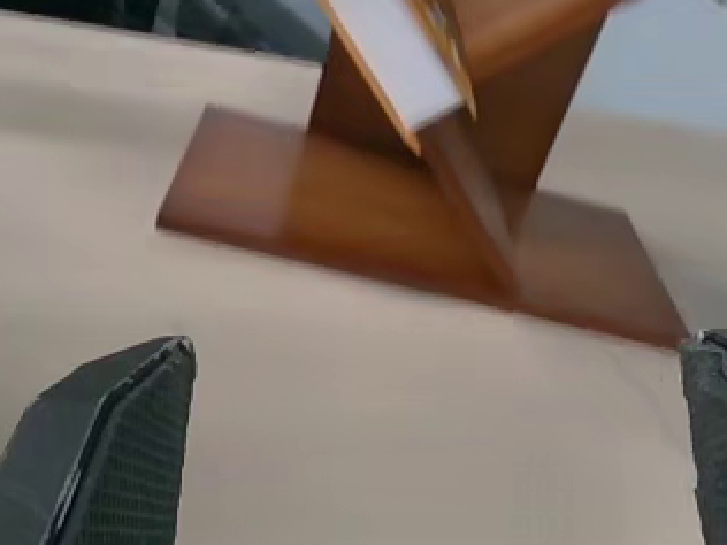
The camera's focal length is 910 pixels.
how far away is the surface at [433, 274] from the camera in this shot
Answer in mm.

Estimated at 485 mm.

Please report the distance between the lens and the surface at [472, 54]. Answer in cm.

About 45.0 cm from the camera.

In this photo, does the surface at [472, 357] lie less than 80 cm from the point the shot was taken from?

Yes.

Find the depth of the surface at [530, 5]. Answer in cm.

Close to 45.4 cm.

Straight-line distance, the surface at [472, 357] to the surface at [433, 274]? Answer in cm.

About 6.0 cm apart.

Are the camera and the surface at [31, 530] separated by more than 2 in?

Yes.

